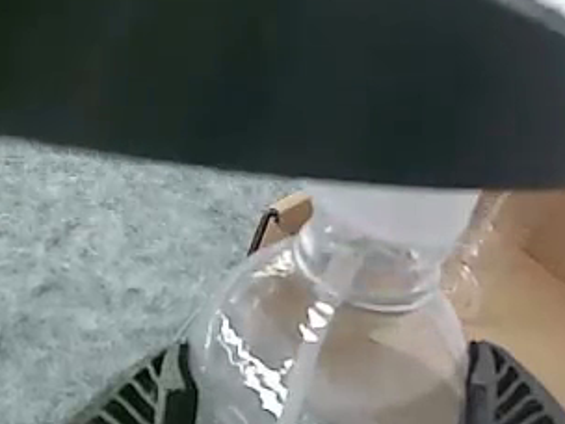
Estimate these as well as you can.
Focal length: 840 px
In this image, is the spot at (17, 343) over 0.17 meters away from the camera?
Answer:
yes
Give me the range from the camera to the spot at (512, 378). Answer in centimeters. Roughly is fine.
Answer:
12 centimeters
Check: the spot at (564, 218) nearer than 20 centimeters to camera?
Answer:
no
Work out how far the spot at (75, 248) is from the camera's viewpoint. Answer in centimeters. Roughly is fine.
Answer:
30 centimeters
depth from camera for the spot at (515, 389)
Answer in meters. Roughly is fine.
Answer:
0.11 meters
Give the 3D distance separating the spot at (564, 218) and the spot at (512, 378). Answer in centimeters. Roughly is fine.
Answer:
25 centimeters
